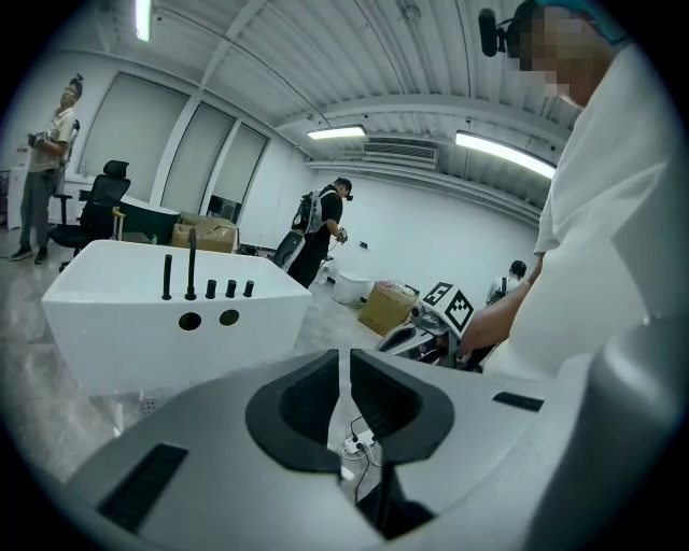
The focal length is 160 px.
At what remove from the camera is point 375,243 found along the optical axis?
3.174 metres

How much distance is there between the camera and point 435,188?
246.2cm

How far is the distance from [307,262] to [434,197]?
2528 mm

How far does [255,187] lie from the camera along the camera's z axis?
10.279 feet

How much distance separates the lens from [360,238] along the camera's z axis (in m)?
3.353

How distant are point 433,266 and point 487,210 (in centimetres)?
136.5

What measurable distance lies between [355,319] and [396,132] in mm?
2919

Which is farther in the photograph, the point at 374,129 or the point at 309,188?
the point at 309,188

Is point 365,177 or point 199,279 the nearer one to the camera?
point 199,279

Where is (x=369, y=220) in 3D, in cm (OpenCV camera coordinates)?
(56.4, -108.3, 324.2)

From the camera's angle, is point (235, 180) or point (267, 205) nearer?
point (235, 180)

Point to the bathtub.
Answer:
(162,322)

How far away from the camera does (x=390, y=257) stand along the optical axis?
301.6 cm

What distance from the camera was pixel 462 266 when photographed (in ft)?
7.706

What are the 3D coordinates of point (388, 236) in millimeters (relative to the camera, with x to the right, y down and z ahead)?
(881, -701, 3036)

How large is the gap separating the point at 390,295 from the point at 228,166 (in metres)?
3.853

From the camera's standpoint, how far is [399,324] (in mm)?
2066

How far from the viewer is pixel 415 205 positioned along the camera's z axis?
2755 mm
